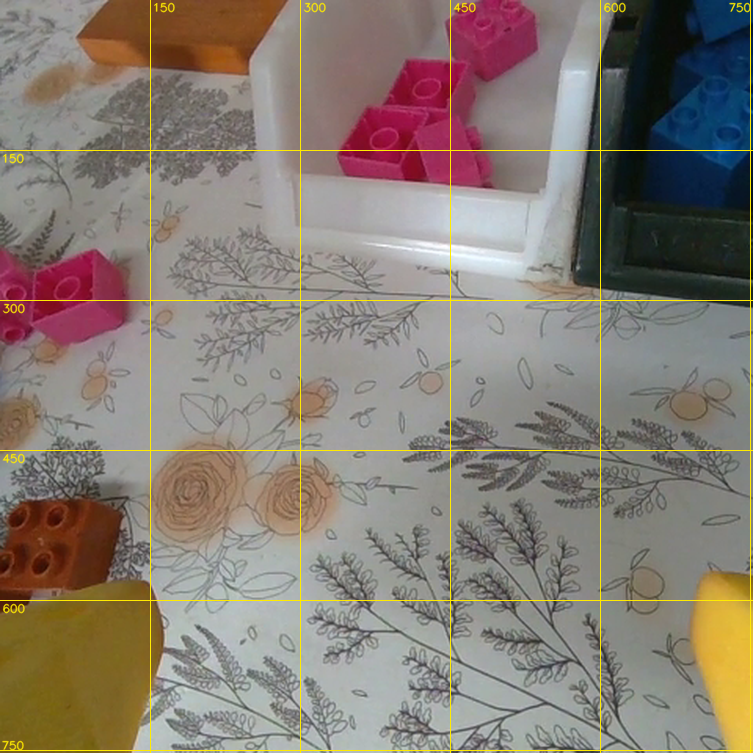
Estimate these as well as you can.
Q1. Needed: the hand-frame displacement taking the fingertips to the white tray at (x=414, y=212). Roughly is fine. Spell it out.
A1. left: one millimetre, up: thirty-two millimetres, forward: one hundred fifty-two millimetres

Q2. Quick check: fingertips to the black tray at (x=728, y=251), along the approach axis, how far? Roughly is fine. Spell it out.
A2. one hundred twelve millimetres

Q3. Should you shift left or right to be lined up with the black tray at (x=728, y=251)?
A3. right

